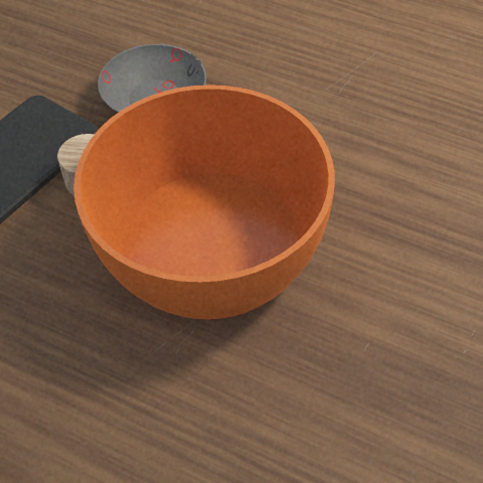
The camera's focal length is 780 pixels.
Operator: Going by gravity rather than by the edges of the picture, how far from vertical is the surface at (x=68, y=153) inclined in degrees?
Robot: around 90°
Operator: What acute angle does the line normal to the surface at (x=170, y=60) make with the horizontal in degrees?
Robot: around 47°
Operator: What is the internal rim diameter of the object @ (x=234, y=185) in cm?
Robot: around 15.1 centimeters
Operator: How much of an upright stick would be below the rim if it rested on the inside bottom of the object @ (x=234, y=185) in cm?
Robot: around 6.7 centimeters
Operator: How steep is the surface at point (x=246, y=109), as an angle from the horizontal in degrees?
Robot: around 86°
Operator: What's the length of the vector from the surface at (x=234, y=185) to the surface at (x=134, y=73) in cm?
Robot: around 14.0 centimeters
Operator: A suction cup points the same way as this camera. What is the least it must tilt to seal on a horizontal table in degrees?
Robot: around 37°
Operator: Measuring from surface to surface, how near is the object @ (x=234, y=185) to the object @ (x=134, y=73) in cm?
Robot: around 3.3 centimeters
